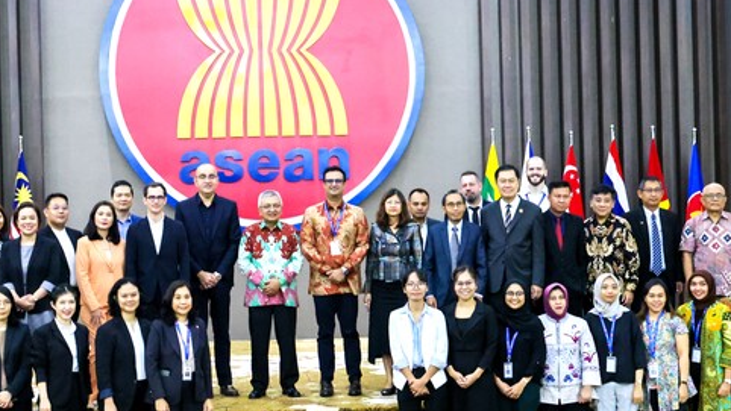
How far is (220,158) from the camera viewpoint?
802cm

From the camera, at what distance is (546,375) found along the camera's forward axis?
213 inches

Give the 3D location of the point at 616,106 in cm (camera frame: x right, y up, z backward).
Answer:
(194, 77, -841)

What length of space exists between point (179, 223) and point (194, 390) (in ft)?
3.04

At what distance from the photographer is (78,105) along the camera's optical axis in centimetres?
803

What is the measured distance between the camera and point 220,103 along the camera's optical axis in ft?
26.4

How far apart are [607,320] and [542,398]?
1.68 feet

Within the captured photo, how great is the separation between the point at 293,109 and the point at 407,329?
3.21 metres

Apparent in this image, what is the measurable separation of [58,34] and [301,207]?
2298mm

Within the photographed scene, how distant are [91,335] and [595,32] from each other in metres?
4.87

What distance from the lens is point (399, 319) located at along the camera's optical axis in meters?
5.31

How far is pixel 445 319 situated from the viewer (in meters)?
5.31

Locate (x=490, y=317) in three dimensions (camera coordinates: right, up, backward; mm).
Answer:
(612, -551, -5302)

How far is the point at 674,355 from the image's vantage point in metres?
5.47

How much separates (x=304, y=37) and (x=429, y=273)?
120 inches

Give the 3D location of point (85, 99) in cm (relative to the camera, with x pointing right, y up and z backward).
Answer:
(-215, 82, -804)

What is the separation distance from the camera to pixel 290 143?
319 inches

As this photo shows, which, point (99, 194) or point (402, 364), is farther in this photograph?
point (99, 194)

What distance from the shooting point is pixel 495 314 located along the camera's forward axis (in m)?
5.33

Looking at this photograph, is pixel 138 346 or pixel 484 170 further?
pixel 484 170

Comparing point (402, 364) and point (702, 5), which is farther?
point (702, 5)
